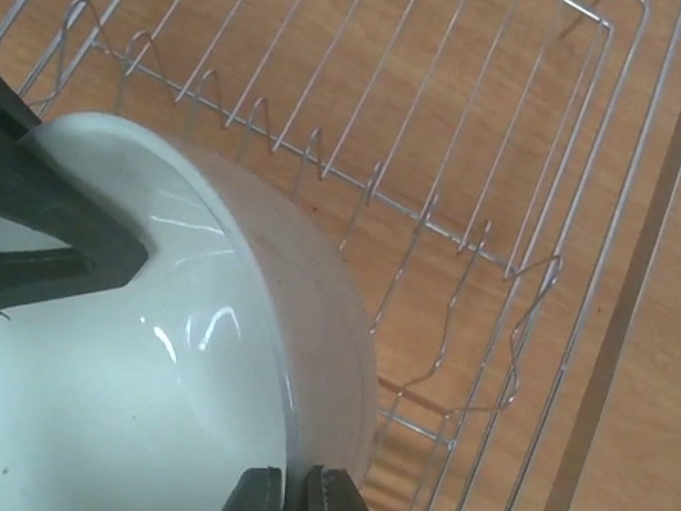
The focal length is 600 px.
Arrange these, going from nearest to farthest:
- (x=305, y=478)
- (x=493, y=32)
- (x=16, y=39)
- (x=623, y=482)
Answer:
(x=305, y=478) → (x=16, y=39) → (x=623, y=482) → (x=493, y=32)

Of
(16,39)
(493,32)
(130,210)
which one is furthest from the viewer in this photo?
(493,32)

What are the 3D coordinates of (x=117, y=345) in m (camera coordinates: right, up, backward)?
(-0.063, -0.025, -0.164)

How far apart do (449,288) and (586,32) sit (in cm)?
22.1

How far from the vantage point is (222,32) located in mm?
372

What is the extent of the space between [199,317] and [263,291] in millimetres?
81

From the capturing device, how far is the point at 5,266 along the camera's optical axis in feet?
0.463

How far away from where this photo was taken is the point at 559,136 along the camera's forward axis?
1.388 feet

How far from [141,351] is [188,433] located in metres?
0.027

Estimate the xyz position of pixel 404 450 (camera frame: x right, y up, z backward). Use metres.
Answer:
(0.037, -0.113, -0.347)

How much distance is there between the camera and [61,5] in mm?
349

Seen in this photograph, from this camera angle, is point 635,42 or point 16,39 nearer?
point 16,39

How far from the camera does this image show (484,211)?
1.297 ft

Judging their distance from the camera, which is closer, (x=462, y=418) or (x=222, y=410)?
(x=222, y=410)

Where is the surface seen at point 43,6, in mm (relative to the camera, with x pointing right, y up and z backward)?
(-174, 146, -346)

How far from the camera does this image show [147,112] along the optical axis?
349 mm

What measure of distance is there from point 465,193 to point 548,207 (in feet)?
0.193

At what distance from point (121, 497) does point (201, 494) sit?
0.85 inches

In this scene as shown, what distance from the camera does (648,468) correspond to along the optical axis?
387mm

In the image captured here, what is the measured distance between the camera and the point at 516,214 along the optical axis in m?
0.401

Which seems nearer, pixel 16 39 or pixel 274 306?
pixel 274 306

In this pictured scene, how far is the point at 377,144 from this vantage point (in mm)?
385

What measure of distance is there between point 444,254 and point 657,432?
180 mm
